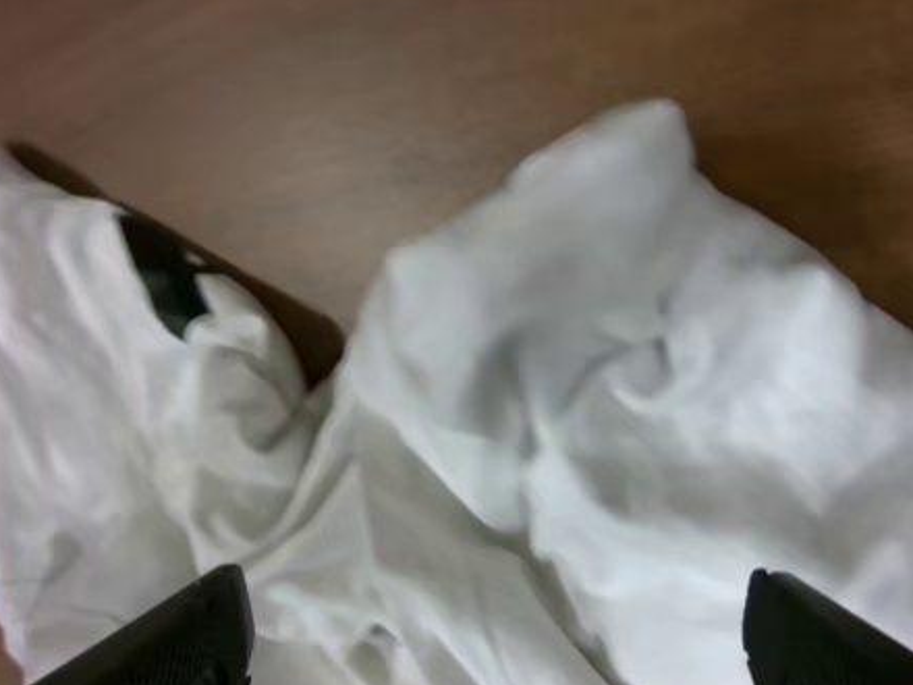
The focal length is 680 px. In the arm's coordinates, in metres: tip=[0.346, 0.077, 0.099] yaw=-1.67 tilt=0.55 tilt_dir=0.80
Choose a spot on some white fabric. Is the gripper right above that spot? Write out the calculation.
White fabric: at (627, 418)
Going straight down, the gripper lands at: (665, 457)
Error right in the picture ~ -0.010 m
Error up in the picture ~ 0.010 m
Picture right, in the arm's axes = (cos(yaw), sin(yaw)) = (cos(-1.67), sin(-1.67)) = (-0.099, -0.995)
Picture up, in the arm's axes = (-sin(yaw), cos(yaw)) = (0.995, -0.099)
Move = error right * picture right + error up * picture up = -0.010 * (-0.099, -0.995) + 0.010 * (0.995, -0.099) = (0.011, 0.009) m
New position = tip + move = (0.346, 0.077) + (0.011, 0.009) = (0.357, 0.086) m
Distance to move = sqrt(0.011**2 + 0.009**2) = 0.014 m
Lined up (within 0.02 m)? 0.014 < 0.02, so yes
